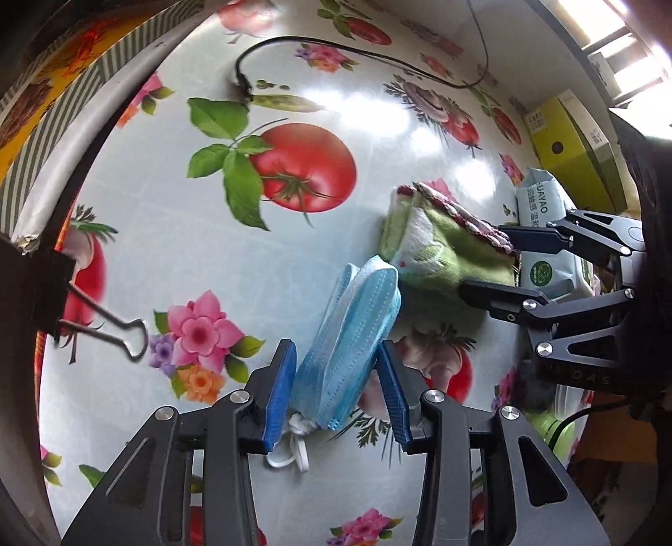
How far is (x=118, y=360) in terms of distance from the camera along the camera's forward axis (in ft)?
0.314

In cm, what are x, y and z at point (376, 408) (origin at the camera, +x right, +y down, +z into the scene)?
(2.5, 7.5, 13.9)

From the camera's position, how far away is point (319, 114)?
156mm

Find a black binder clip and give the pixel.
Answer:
(63, 303)

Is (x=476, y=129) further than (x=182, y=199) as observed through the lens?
Yes

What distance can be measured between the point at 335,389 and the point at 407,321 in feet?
0.224

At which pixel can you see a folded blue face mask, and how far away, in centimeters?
[350,336], 11.0 centimeters

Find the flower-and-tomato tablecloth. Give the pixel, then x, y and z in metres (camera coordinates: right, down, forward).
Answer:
[210,235], at (-0.065, -0.024, 0.123)

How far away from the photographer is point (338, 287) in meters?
0.137

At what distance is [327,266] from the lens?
142 millimetres

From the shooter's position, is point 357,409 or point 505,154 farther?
point 505,154

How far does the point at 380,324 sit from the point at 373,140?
5.29 inches

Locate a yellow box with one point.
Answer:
(571, 143)

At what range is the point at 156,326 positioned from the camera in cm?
10.7

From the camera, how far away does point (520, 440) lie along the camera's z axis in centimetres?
5.2

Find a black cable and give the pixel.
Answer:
[337,45]

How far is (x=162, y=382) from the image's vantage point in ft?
0.340

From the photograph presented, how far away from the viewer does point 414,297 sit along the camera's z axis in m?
0.157

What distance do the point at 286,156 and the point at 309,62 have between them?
11.4cm

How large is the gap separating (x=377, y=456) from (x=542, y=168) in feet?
1.524

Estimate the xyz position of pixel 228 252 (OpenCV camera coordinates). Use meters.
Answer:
(-0.055, -0.015, 0.125)

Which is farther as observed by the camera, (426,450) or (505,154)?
(505,154)
